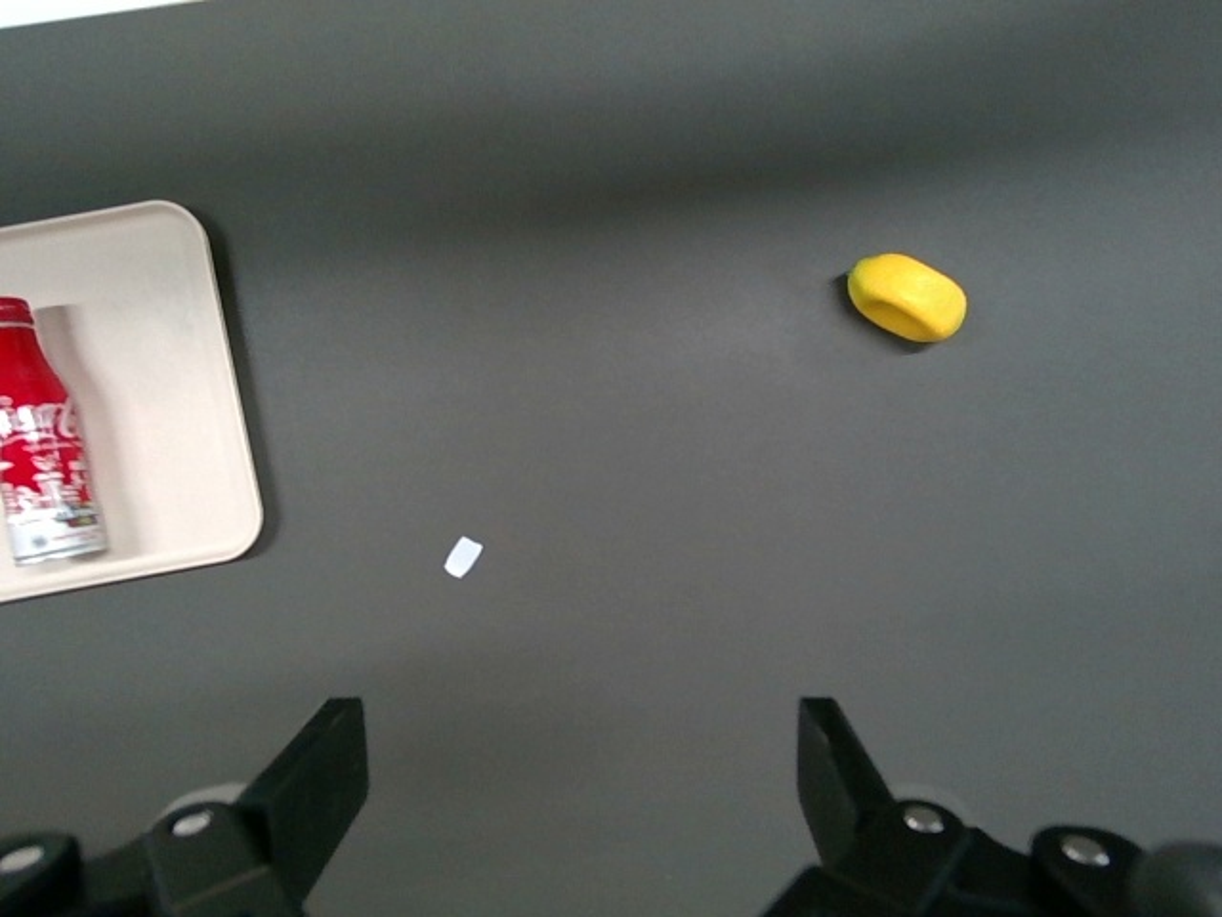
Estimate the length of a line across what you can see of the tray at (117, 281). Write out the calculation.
Actual span ≈ 27.0 cm
Edges: (70, 216), (135, 575)
Apparent span = √((135 - 70)² + (575 - 216)²) = 365 px
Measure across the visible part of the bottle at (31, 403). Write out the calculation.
Actual span ≈ 18.8 cm
Edges: (12, 296), (60, 555)
Apparent span = √((60 - 12)² + (555 - 296)²) = 263 px
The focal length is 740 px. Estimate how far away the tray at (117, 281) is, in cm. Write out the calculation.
Depth = focal length · actual span / apparent span = 740 · 27.0 / 365 = 54.7 cm
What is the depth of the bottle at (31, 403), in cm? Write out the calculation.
Depth = focal length · actual span / apparent span = 740 · 18.8 / 263 = 52.9 cm
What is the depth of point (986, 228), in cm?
55.4
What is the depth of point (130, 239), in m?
0.542
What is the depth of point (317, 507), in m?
0.549
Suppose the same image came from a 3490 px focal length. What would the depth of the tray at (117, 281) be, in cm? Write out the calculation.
Depth = focal length · actual span / apparent span = 3490 · 27.0 / 365 = 258.2 cm
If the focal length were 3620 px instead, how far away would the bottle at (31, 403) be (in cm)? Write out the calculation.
Depth = focal length · actual span / apparent span = 3620 · 18.8 / 263 = 258.8 cm
